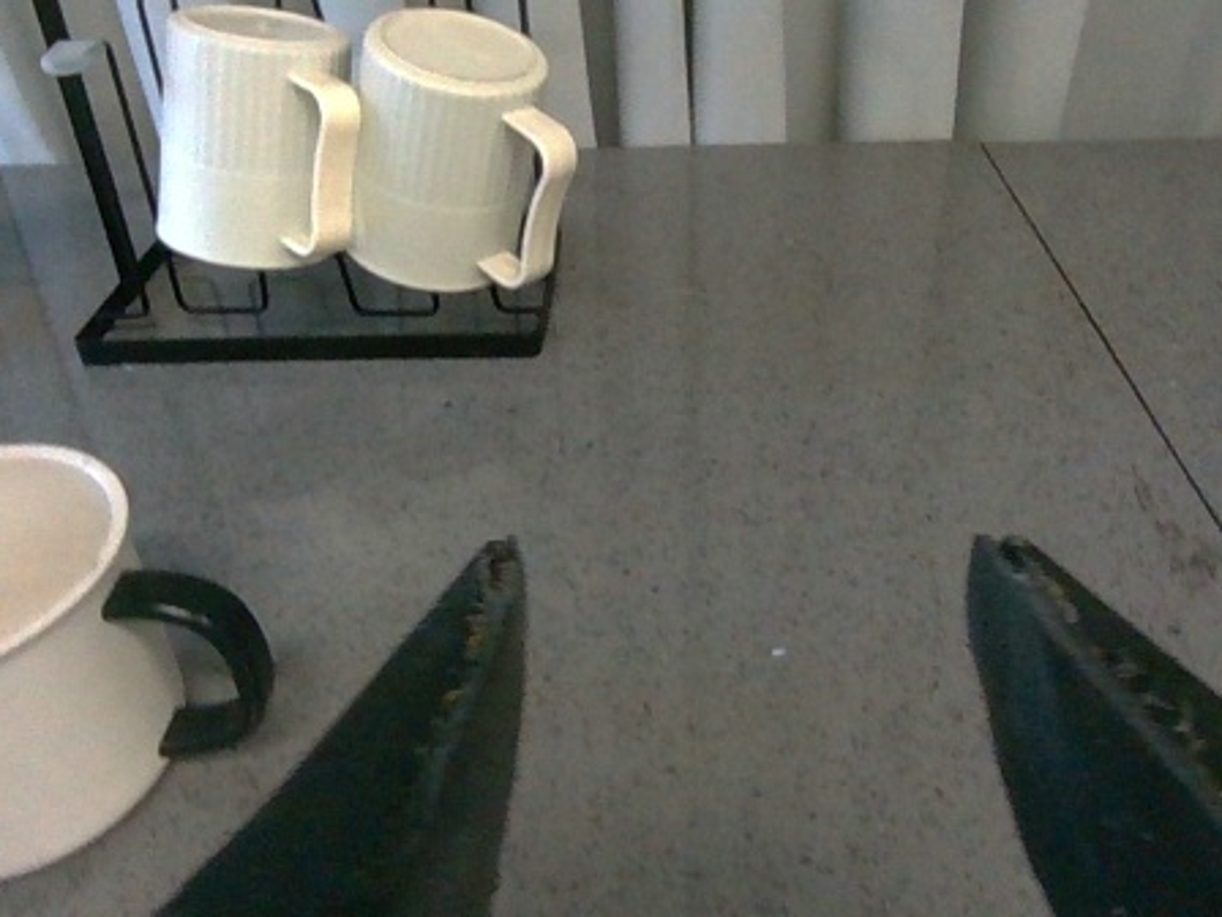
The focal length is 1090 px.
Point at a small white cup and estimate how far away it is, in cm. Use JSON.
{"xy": [451, 208], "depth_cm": 45.4}
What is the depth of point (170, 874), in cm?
30.2
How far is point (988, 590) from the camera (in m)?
0.094
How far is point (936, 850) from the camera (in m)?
0.300
